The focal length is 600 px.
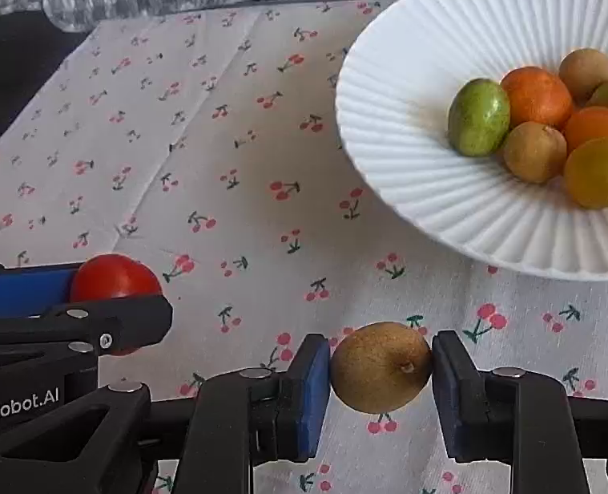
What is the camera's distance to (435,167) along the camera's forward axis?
253mm

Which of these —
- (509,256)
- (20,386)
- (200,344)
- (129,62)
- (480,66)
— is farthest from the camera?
(129,62)

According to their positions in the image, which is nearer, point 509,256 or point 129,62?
point 509,256

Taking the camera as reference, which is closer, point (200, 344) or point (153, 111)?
point (200, 344)

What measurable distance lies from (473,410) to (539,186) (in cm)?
17.6

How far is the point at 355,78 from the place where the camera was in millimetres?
276

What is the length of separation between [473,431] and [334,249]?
0.187m

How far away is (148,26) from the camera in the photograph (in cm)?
47.7

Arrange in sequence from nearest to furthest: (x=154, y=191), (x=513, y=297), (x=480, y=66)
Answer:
1. (x=513, y=297)
2. (x=480, y=66)
3. (x=154, y=191)

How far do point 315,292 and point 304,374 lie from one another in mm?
157

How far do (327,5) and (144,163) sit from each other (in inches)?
6.80

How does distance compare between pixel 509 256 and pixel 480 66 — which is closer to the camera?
pixel 509 256

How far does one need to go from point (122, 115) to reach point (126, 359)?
19.9 centimetres

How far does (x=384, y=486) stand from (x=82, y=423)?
0.483 ft

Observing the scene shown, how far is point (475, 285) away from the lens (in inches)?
9.62

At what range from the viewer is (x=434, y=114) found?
0.279 meters

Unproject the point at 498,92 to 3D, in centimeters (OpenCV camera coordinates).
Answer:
(8.3, -6.6, 24.2)

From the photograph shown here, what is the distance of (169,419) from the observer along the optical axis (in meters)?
0.092

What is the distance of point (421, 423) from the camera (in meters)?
0.216

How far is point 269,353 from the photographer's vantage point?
25.8 centimetres

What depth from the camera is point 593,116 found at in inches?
9.30

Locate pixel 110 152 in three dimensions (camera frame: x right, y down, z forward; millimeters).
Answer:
(-130, -60, 382)

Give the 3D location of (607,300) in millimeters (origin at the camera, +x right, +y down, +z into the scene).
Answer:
(122, 23, 220)
